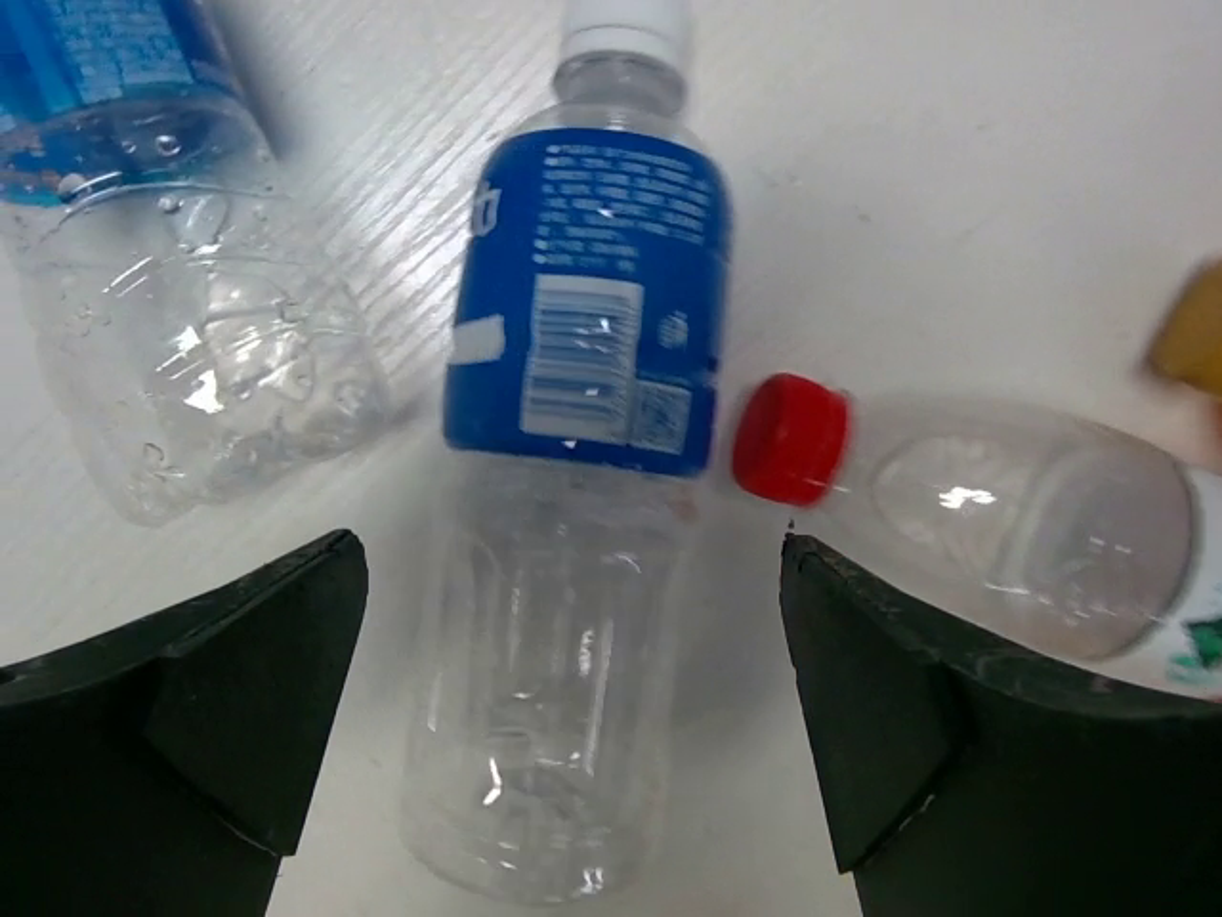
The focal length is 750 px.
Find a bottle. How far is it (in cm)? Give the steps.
Pixel: (587, 323)
Edges: (446, 432), (705, 464)
Span in pixels = sqrt((705 - 446)^2 + (464 - 432)^2) = 261 px
True span ≈ 5.7 cm
Depth = focal length * true span / span in pixels = 750 * 5.7 / 261 = 16.4 cm
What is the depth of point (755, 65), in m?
0.20
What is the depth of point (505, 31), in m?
0.19
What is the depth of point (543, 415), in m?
0.15
